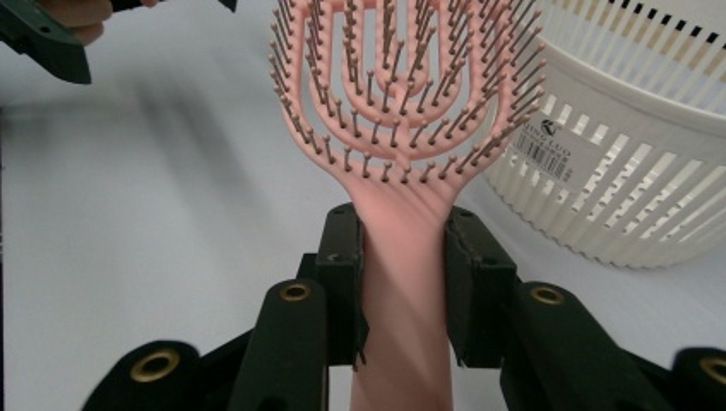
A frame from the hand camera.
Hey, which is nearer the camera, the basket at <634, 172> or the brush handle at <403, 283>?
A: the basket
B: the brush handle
B: the brush handle
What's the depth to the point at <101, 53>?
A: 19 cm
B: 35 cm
B: 35 cm
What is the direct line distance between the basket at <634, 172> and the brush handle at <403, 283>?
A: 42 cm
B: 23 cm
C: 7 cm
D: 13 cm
D: 13 cm
